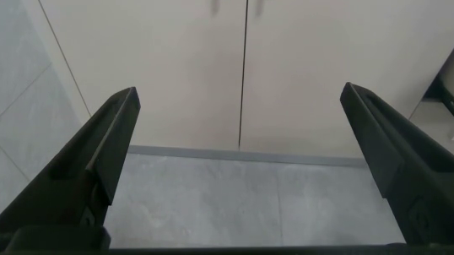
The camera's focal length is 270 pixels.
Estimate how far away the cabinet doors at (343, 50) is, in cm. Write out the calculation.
Physical size ≈ 38.9 cm
Endpoints: (246, 46), (447, 55)
Size in pixels = √((447 − 246)² + (55 − 46)²) = 201 px
Distance = focal length × physical size ÷ size in pixels = 270 × 38.9 ÷ 201 = 52.3 cm
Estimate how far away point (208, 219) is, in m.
0.724
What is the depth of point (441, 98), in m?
0.543
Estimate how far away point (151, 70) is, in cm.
59.8
